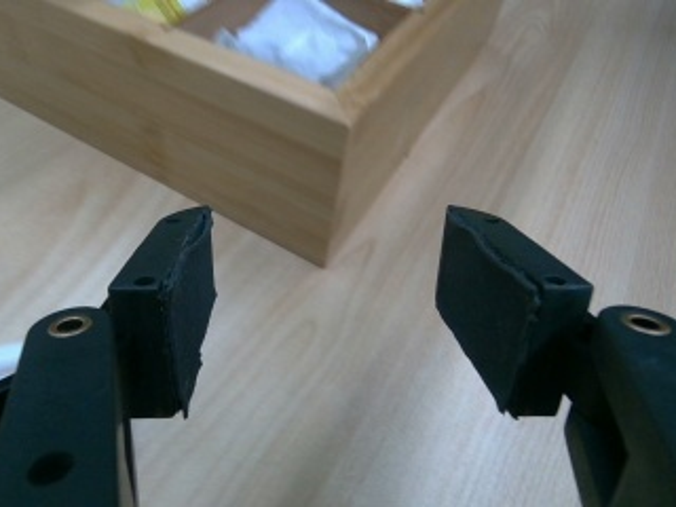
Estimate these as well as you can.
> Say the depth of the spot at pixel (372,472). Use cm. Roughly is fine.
15 centimeters.
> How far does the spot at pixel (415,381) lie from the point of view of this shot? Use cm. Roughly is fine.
17 centimeters.
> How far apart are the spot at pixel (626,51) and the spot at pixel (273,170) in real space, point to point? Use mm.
304 millimeters.
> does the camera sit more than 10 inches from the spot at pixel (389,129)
No.
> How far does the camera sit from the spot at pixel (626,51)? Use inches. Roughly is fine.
13 inches.
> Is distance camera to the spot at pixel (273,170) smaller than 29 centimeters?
Yes.
